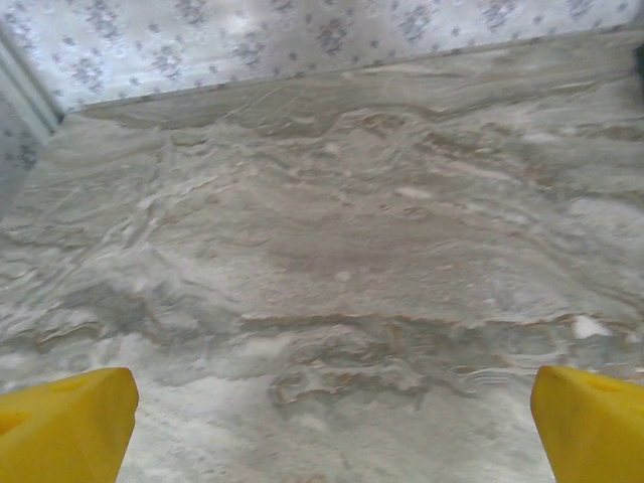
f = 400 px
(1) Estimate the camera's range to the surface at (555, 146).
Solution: Estimated at 396 mm.
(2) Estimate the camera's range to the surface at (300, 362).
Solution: Estimated at 280 mm.
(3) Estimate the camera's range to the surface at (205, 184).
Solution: Estimated at 419 mm.
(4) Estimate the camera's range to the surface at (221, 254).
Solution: Estimated at 353 mm.
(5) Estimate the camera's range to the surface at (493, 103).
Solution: Estimated at 456 mm.
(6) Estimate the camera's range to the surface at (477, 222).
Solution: Estimated at 344 mm.
